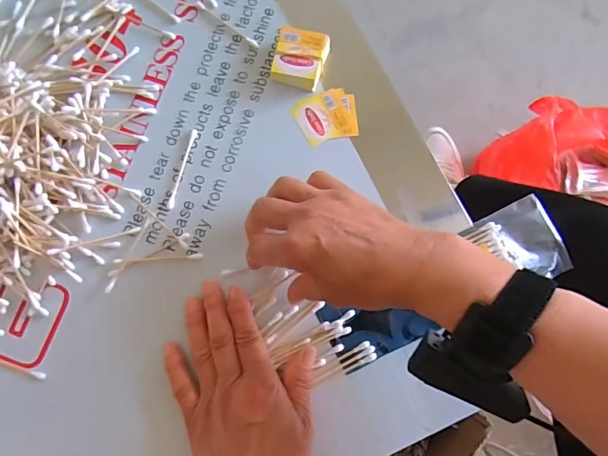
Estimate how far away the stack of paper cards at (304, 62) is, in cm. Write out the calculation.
Endpoints: (306, 30), (293, 86)
Real size ≈ 5.1 cm
Size in pixels = √((306 - 293)² + (86 - 30)²) = 57 px
Focal length ≈ 430 px
Depth = focal length · real size / size in pixels = 430 · 5.1 / 57 = 38.5 cm
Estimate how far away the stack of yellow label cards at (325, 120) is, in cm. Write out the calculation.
Endpoints: (293, 117), (355, 103)
Real size ≈ 5.6 cm
Size in pixels = √((355 - 293)² + (117 - 103)²) = 64 px
Depth = focal length · real size / size in pixels = 430 · 5.6 / 64 = 37.6 cm
